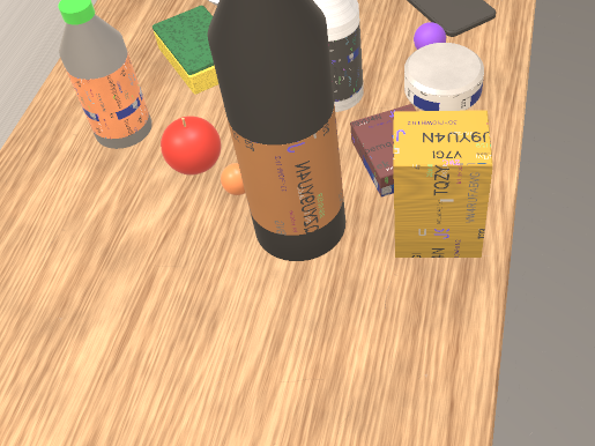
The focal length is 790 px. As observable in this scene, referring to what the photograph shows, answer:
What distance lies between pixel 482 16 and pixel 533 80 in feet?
3.712

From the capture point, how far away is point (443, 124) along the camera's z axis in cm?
65.3

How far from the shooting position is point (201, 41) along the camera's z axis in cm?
90.2

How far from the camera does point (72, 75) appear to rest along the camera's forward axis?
78.7 cm

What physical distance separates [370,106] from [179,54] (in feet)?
0.724

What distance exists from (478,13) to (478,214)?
0.358 metres

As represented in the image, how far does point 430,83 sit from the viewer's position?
2.687ft

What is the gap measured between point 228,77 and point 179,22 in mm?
379

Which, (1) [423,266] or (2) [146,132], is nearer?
(1) [423,266]

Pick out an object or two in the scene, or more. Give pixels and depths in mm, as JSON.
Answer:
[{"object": "can", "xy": [444, 77], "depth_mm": 822}, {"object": "sponge", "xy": [188, 47], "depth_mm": 897}, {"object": "box", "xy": [441, 183], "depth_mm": 641}, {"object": "bottle", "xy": [102, 75], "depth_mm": 781}]

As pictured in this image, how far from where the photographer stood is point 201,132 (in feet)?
2.577

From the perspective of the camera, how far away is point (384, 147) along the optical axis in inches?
30.61

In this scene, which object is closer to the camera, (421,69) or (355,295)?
(355,295)

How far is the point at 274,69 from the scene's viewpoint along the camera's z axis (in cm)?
56.0

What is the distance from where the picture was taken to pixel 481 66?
829 millimetres

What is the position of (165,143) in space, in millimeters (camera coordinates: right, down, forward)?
(-129, -78, 789)

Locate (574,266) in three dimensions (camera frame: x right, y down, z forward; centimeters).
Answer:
(58.0, 9.1, 161.7)
